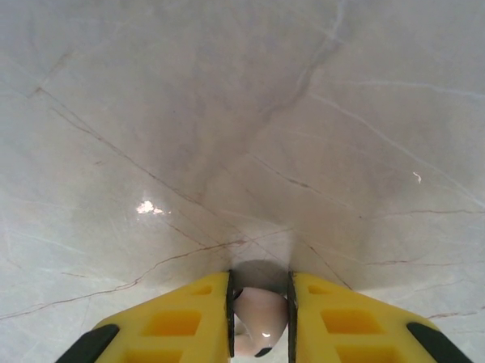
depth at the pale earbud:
9 centimetres
